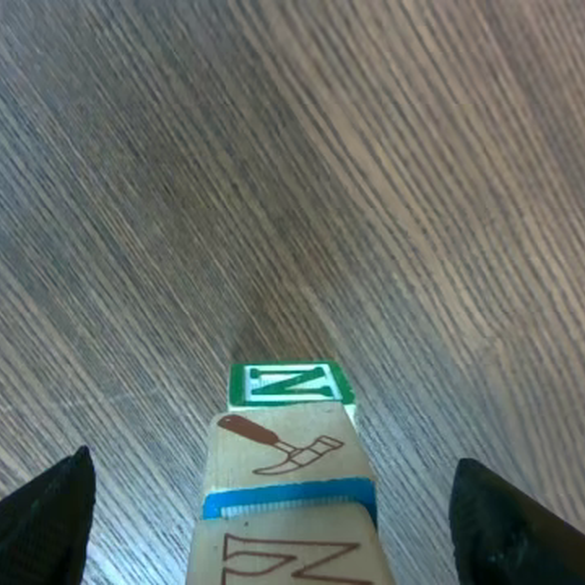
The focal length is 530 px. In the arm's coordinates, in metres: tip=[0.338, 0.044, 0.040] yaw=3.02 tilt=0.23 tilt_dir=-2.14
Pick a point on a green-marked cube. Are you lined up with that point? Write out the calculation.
Green-marked cube: at (268, 384)
Going straight down, the gripper lands at: (271, 485)
Gap right in the picture: about 0.003 m
Gap up in the picture: about 0.003 m
Picture right, in the arm's axes = (cos(yaw), sin(yaw)) = (cos(3.02), sin(3.02)) = (-0.993, 0.121)
Picture up, in the arm's axes = (-sin(yaw), cos(yaw)) = (-0.121, -0.993)
Move = gap right * picture right + gap up * picture up = 0.003 * (-0.993, 0.121) + 0.003 * (-0.121, -0.993) = (-0.003, -0.003) m
Goal = tip + move = (0.338, 0.044) + (-0.003, -0.003) = (0.335, 0.041) m
Distance to move = sqrt((-0.003)^2 + (-0.003)^2) = 0.004 m
Lined up (within 0.02 m)? 0.004 < 0.02, so yes
